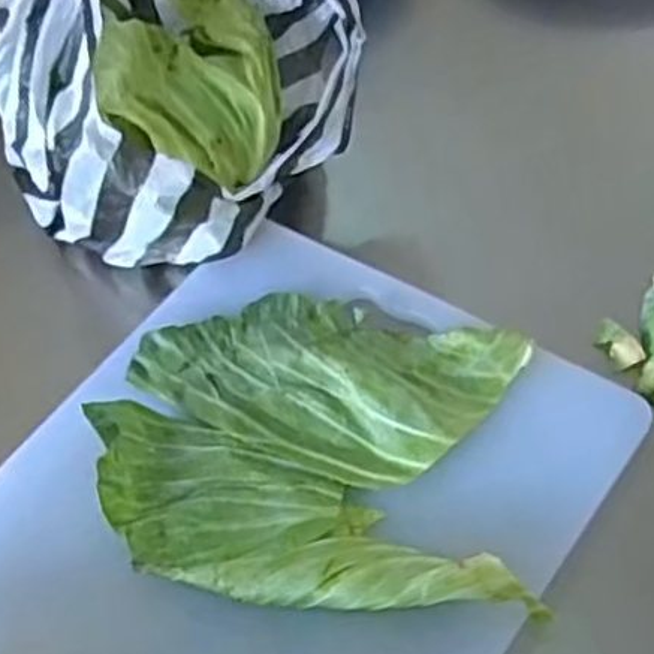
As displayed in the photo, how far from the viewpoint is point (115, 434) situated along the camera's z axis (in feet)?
1.349

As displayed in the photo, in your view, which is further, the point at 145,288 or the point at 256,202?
the point at 145,288

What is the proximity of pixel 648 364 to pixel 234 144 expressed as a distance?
0.685 ft

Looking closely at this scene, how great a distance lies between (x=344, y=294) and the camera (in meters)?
0.460

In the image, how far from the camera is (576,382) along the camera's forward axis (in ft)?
1.327

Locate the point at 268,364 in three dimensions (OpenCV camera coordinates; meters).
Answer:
(-0.026, 0.017, 0.432)

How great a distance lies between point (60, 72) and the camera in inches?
17.43

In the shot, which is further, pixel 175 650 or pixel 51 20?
pixel 51 20

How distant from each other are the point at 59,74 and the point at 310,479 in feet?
0.696

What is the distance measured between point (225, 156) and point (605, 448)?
0.694 feet

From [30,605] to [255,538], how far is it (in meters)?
0.094

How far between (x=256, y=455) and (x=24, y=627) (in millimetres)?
113

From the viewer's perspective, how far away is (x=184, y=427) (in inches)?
16.71

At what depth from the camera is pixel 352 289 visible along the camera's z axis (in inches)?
18.10

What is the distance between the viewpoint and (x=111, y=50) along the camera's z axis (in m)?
0.446

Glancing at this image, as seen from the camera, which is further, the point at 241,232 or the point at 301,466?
the point at 241,232

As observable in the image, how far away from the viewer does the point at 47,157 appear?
1.473ft

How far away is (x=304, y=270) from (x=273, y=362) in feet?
0.196

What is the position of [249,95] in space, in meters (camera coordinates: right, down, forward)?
(-0.034, -0.103, 0.441)

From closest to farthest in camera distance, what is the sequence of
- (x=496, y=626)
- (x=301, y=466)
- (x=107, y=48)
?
(x=496, y=626)
(x=301, y=466)
(x=107, y=48)

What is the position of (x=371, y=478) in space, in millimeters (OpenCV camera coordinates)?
(19, 62, 389)

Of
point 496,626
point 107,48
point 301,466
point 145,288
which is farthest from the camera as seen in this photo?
point 145,288

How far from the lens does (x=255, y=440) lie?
41.3cm
